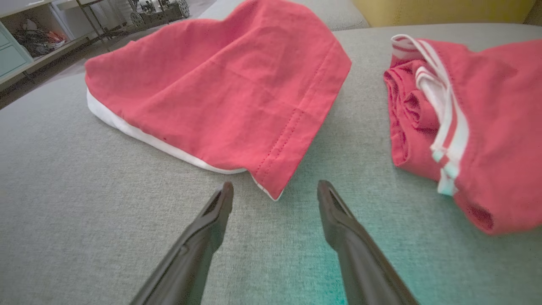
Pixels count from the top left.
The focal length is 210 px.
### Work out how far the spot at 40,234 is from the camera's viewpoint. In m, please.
approximately 0.148 m

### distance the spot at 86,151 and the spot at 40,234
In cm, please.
approximately 8.1 cm

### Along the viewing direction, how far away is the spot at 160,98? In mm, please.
approximately 159 mm

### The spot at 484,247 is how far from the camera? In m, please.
approximately 0.104 m

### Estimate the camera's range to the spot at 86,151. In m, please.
approximately 0.194 m

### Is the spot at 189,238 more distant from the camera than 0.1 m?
no

